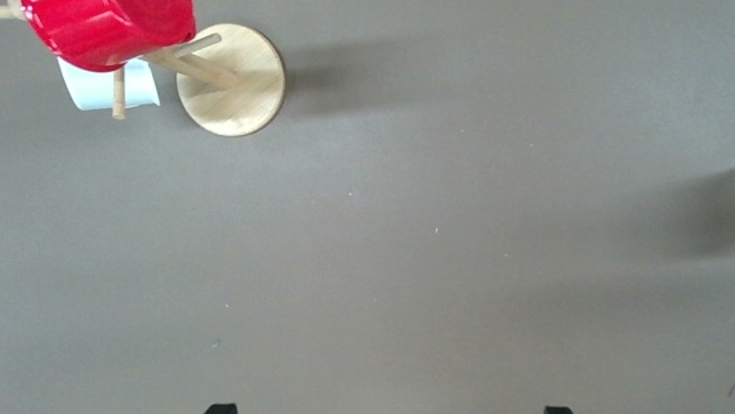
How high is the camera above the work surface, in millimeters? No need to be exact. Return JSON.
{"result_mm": 597}

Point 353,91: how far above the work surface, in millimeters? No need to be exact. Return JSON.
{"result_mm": 0}

